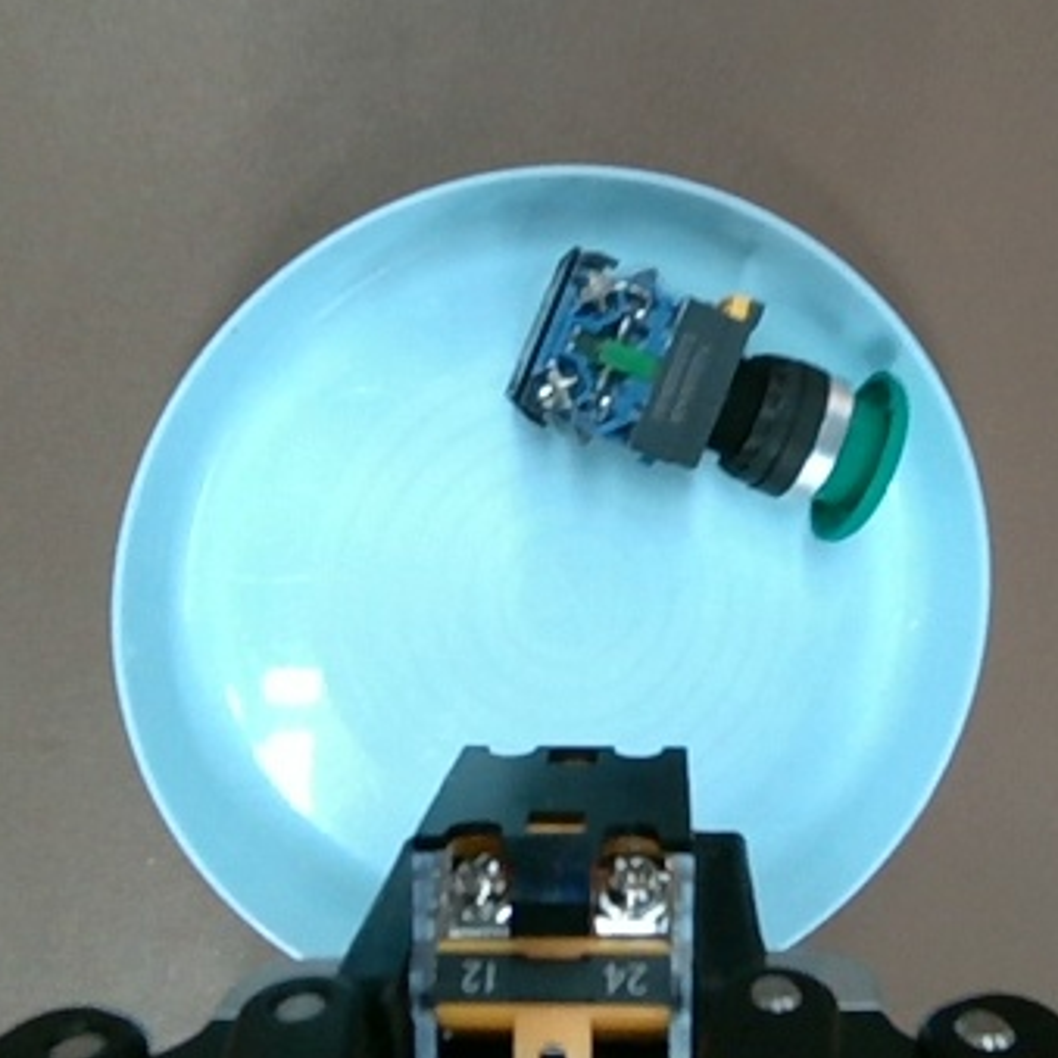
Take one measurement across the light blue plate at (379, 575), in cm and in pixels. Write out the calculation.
True size ≈ 18.1 cm
Edges: (118, 566), (985, 548)
Size in pixels = √((985 − 118)² + (566 − 548)²) = 867 px
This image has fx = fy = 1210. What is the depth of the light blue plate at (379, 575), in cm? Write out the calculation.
Depth = focal length × true size / size in pixels = 1210 × 18.1 / 867 = 25.3 cm
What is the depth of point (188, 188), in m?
0.243
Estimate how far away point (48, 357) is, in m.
0.242
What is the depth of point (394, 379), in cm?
25.3
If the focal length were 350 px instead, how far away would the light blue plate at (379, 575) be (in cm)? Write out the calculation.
Depth = focal length × true size / size in pixels = 350 × 18.1 / 867 = 7.3 cm
